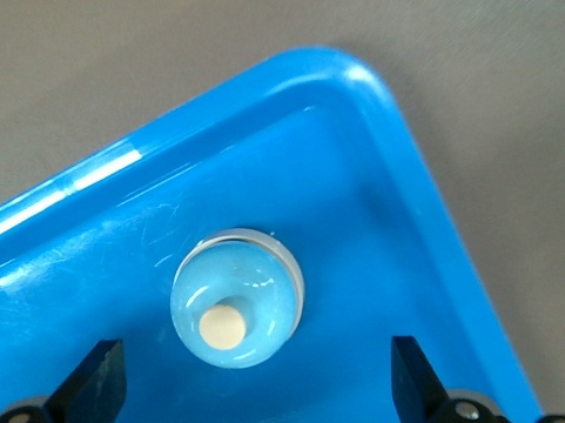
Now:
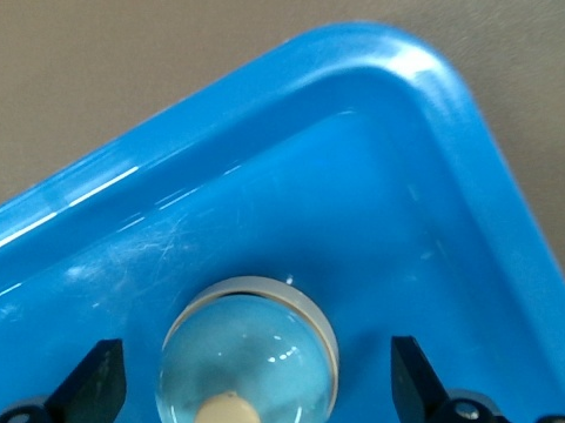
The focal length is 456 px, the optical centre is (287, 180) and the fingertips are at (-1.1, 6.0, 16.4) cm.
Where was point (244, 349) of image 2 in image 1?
[235, 277]
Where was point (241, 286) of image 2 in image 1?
[232, 234]
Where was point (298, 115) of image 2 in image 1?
[274, 111]
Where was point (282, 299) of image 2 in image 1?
[263, 245]
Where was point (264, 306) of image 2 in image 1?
[250, 249]
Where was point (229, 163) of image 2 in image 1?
[222, 146]
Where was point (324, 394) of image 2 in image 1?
[292, 312]
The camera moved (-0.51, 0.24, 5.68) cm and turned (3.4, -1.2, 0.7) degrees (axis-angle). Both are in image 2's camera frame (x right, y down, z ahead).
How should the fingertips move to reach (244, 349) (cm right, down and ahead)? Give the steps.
Same point in image 1: (235, 277)
Lens distortion: small
Without the rotation = (235, 277) rotated by (-3.4, 1.2, -0.7) degrees = (245, 306)
Disparity in y = 306 − 349 = -43 px
Pixels from centre = 306 − 180 = 126 px
Depth = (focal length × move down − pixels from centre × move ahead) / disparity = (456 × 0.24 − 126 × 5.68) / (-43) = (109.44 − 715.68) / (-43) = -606.24 / (-43) = 14.1 cm
Right of the camera = (x − centre x) × depth / focal length = (244 − 287) × 14.1 / 456 = -1.3 cm
Down from the camera = (y − centre y) × depth / focal length = (349 − 180) × 14.1 / 456 = 5.2 cm
From the fingertips = (right, down, depth) − fingertips = (-1.3, 5.2, 14.1) − (-1.1, 6.0, 16.4) = (-0.2, -0.8, -2.3) cm
If I closed now, would that point be between the fingertips? yes
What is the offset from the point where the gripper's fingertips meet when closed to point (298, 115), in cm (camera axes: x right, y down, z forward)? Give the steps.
Same point in image 1: (274, 111)
Lens distortion: small
Without the rotation = (274, 111) rotated by (-3.4, 1.2, -0.7) degrees = (283, 139)
Disparity in y = 139 − 115 = 24 px
Pixels from centre = 139 − 180 = -41 px
Depth = (focal length × move down − pixels from centre × move ahead) / disparity = (456 × 0.24 − (-41) × 5.68) / 24 = (109.44 − (-232.88)) / 24 = 342.32 / 24 = 14.3 cm
Right of the camera = (x − centre x) × depth / focal length = (298 − 287) × 14.3 / 456 = 0.3 cm
Down from the camera = (y − centre y) × depth / focal length = (115 − 180) × 14.3 / 456 = -2.0 cm
From the fingertips = (right, down, depth) − fingertips = (0.3, -2.0, 14.3) − (-1.1, 6.0, 16.4) = (1.4, -8.0, -2.1) cm
If I closed now, would that point be between the fingertips? no
